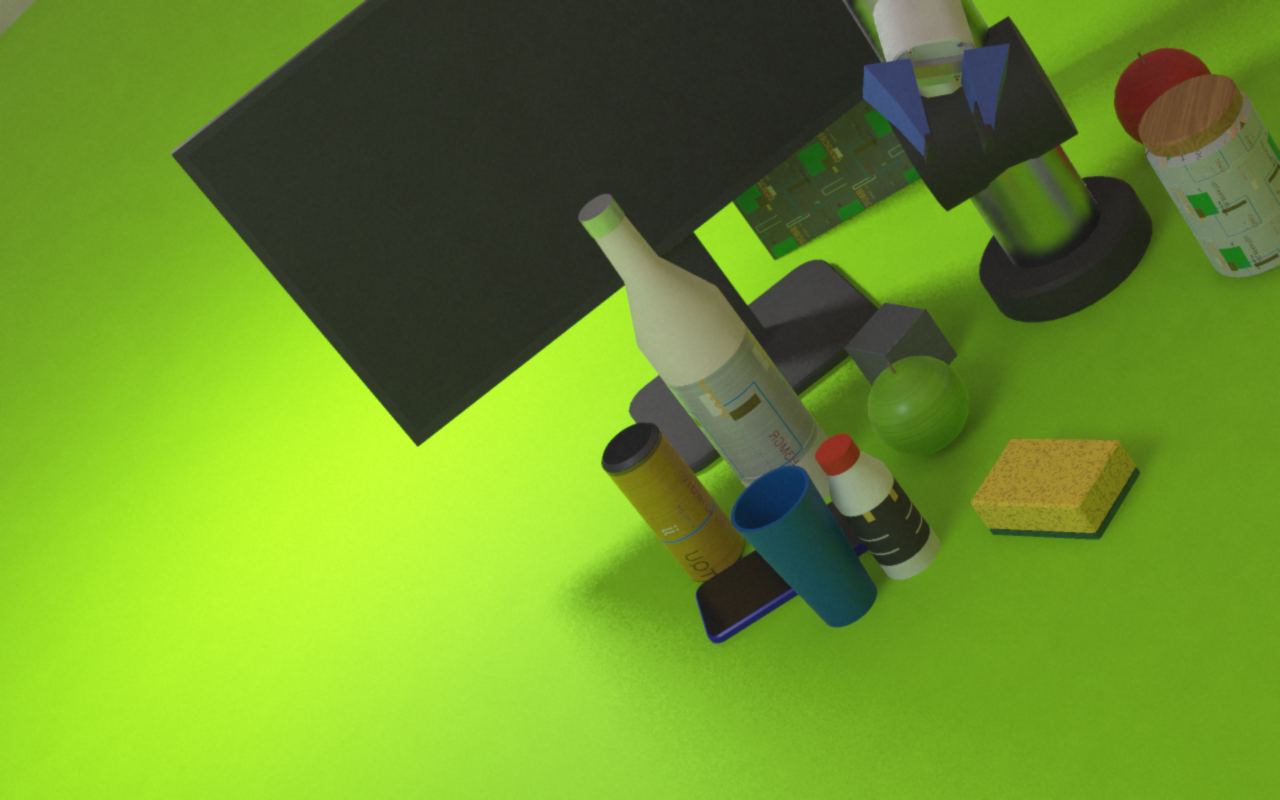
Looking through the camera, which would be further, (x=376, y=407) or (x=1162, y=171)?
(x=376, y=407)

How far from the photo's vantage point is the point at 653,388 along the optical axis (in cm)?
235.6

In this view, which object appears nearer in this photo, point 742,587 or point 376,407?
point 742,587

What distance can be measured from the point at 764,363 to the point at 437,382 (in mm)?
311

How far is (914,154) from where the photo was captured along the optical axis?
201.8cm

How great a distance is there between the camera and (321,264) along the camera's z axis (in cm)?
214.5

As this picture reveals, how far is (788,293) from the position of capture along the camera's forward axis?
2.343m

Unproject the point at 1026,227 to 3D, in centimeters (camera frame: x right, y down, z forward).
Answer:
(30.0, -13.4, 206.8)

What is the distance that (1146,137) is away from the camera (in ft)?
6.362

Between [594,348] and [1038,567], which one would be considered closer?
[1038,567]

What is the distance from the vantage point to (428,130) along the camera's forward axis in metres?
2.130

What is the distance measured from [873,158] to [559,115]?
0.345 metres

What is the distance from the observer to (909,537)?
1934 mm

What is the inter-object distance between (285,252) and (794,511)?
503mm

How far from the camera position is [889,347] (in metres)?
2.095

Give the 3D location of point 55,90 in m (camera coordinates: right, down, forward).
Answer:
(-0.915, -0.484, 4.172)

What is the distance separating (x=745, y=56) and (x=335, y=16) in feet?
5.149

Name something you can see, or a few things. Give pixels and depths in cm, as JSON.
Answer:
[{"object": "jar", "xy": [1218, 171], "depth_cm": 192.0}, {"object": "sponge", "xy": [1055, 488], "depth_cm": 186.8}]
